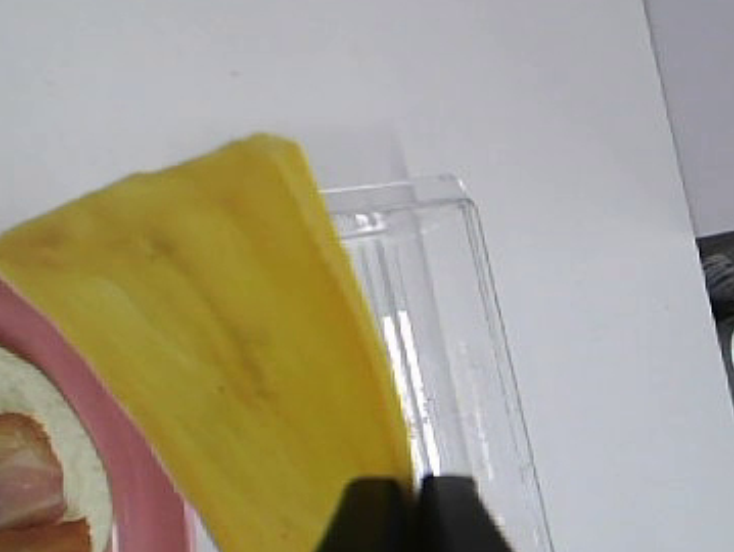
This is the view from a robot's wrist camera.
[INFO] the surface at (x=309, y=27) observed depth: 47.4 cm
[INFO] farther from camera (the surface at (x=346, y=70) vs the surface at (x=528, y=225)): the surface at (x=528, y=225)
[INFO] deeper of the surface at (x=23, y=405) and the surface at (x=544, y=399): the surface at (x=544, y=399)
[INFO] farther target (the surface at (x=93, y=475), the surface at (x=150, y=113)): the surface at (x=150, y=113)
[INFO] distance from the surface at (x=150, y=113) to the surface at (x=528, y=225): 23.7 cm
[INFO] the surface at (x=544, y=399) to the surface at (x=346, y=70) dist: 20.5 cm
